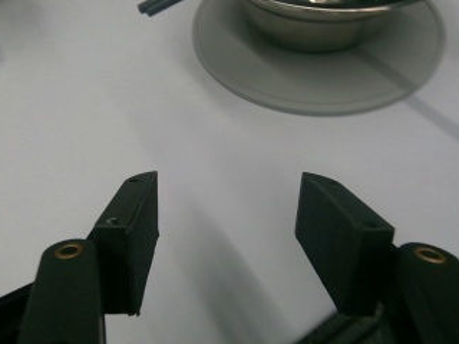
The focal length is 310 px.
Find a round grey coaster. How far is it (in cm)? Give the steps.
Position in the image: (324, 79)
Edge pixels: (198, 58), (439, 58)
Apparent size = 439 − 198 = 241 px
Actual size ≈ 14.4 cm
Depth = focal length × actual size ÷ apparent size = 310 × 14.4 ÷ 241 = 18.5 cm
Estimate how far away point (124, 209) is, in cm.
7.5
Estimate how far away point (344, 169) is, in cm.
15.5
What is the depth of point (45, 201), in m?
0.16
